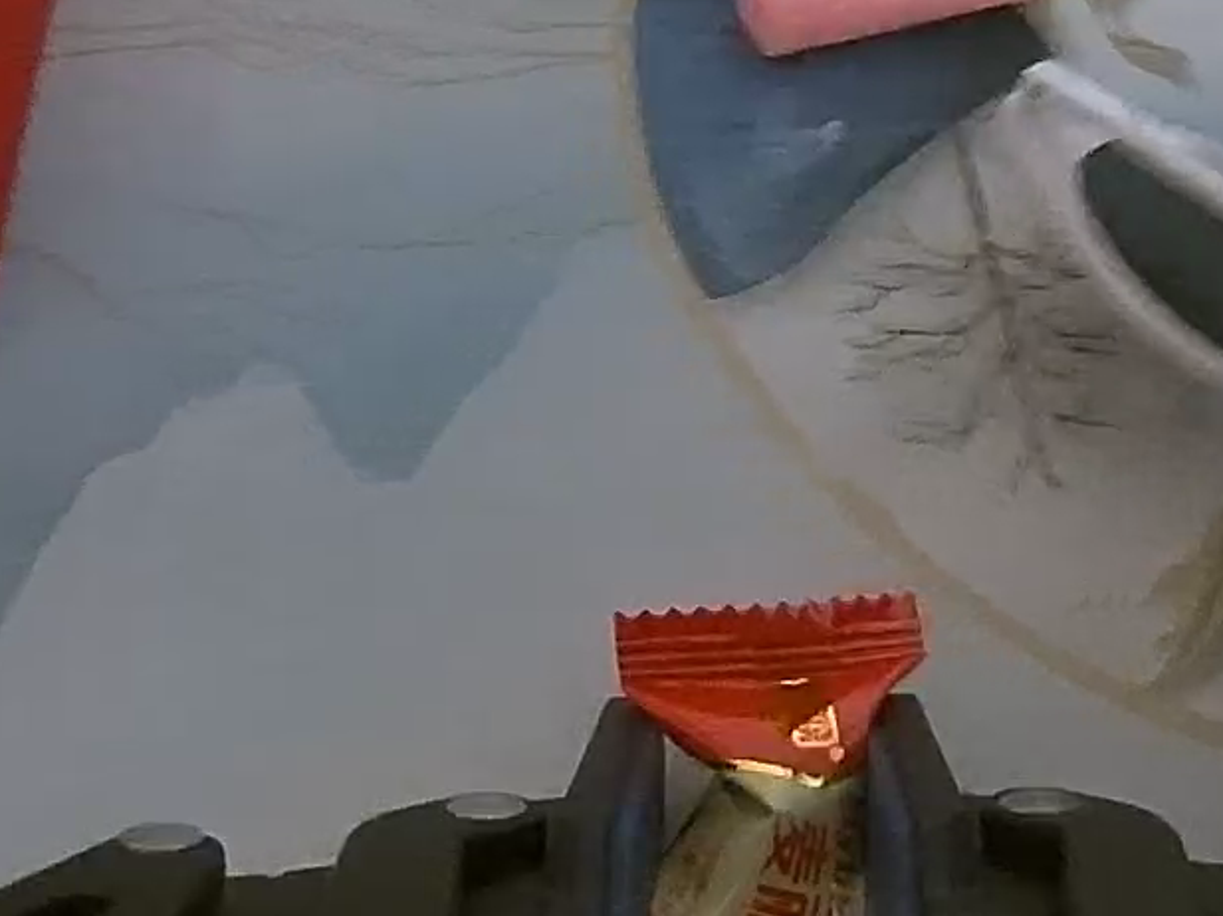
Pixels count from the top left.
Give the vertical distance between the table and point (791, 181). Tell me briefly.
Its height is 0.0 centimeters.
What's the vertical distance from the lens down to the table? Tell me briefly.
It's 16.9 centimeters up.
